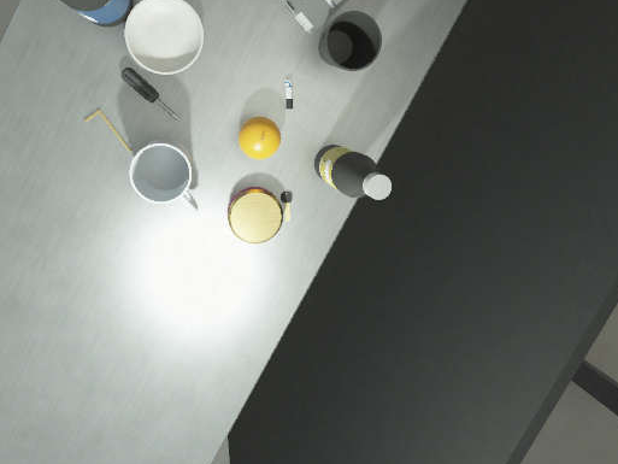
Along the viewing direction, how far away is the bottle at column 351, row 172?
Options: 69 cm | 35 cm | 17 cm
69 cm
If I'm looking through this camera, how far away is pixel column 471, row 0?
Options: 100 cm | 60 cm | 165 cm | 272 cm
165 cm
What's the distance to pixel column 163, row 36 from the camera position?
Options: 76 cm | 120 cm
76 cm
how far is it the bottle at column 351, row 172 to pixel column 171, row 18
Options: 13 cm | 21 cm | 35 cm
35 cm
Pixel column 171, row 18 nearer to the lens than pixel column 310, row 457?
Options: No | Yes
Yes
Guess how far pixel column 377, row 33 is from the lens.
Options: 116 cm | 73 cm
73 cm
